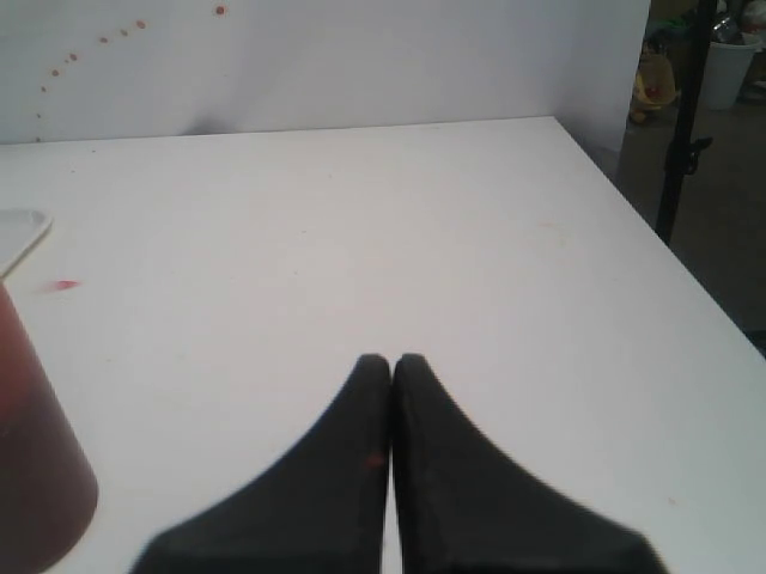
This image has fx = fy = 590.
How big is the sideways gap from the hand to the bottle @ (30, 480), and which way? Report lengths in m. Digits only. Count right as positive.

-0.149

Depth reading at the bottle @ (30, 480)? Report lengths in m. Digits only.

0.252

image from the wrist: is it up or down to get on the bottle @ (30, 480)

down

